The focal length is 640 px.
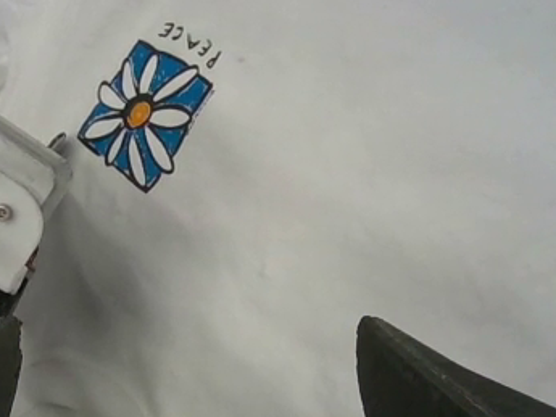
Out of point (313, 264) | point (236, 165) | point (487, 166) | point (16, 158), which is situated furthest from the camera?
point (236, 165)

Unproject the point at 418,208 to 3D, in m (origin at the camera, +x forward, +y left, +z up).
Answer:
(0.253, -0.053, 0.000)

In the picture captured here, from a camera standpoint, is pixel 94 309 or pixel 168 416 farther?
pixel 94 309

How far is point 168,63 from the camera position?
347mm

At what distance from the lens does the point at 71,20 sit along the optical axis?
0.40m

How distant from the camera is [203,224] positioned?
0.31 meters

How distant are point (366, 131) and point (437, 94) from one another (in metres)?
0.03

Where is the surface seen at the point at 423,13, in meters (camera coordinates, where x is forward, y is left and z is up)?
(0.273, -0.058, 0.079)

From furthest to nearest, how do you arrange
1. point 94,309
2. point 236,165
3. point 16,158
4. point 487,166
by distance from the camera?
point 94,309 → point 236,165 → point 487,166 → point 16,158

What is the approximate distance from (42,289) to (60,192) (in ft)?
0.56

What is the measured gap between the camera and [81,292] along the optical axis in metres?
0.34

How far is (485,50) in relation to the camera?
25.5 cm

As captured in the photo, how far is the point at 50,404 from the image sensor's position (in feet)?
1.09

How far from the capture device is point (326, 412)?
0.25 meters

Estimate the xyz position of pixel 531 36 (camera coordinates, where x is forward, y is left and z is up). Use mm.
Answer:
(247, -91, 62)

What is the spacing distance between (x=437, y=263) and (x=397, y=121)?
6.1 cm

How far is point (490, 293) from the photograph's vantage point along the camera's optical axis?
0.760 ft

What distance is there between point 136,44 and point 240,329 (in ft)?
0.60

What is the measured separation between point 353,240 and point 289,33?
0.355 ft

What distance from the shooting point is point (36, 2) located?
0.42 metres

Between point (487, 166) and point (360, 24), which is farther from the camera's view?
point (360, 24)

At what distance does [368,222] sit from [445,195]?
0.104 feet
